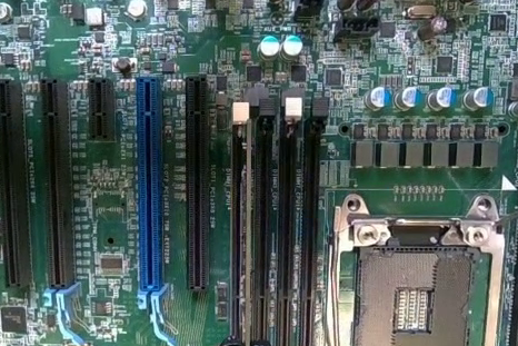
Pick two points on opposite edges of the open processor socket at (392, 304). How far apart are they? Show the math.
Real size: about 7.6 cm
Endpoints: (329, 301), (499, 310)
Apparent size = sqrt((499 - 329)^2 + (310 - 301)^2) = 170 px
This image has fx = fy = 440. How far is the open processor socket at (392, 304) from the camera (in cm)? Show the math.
Distance from the camera = focal length * real size / apparent size = 440 * 7.6 / 170 = 19.7 cm
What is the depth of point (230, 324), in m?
0.199
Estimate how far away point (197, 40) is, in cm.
18.5
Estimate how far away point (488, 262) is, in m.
0.190
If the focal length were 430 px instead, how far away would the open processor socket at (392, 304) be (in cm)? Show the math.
Distance from the camera = focal length * real size / apparent size = 430 * 7.6 / 170 = 19.2 cm
